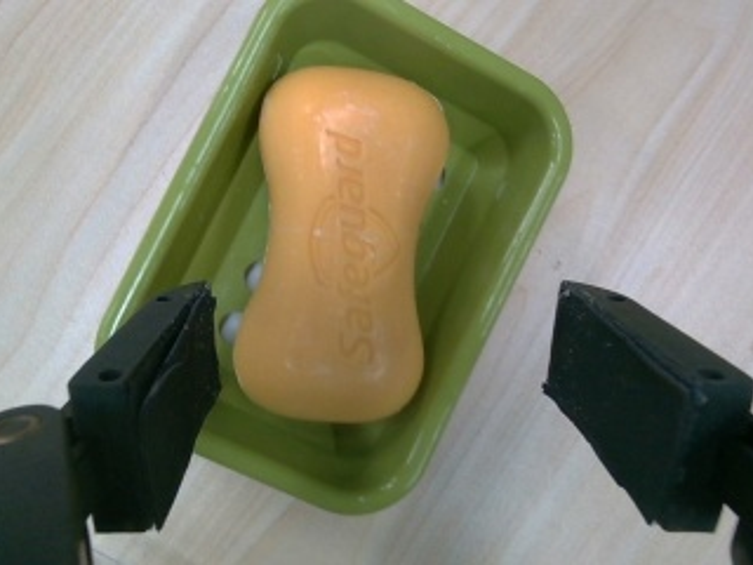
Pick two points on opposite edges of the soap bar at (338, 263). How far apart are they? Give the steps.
Physical size ≈ 8.9 cm
Edge pixels: (320, 419), (361, 68)
Apparent size = sqrt((361 - 320)^2 + (419 - 68)^2) = 353 px
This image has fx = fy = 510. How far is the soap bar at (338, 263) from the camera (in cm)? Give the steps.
Distance from the camera = focal length * physical size / apparent size = 510 * 8.9 / 353 = 12.9 cm
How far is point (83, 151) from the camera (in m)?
0.157
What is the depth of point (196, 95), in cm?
16.0
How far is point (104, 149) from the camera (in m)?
0.157
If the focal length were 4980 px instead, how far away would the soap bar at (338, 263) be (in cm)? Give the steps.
Distance from the camera = focal length * physical size / apparent size = 4980 * 8.9 / 353 = 125.6 cm
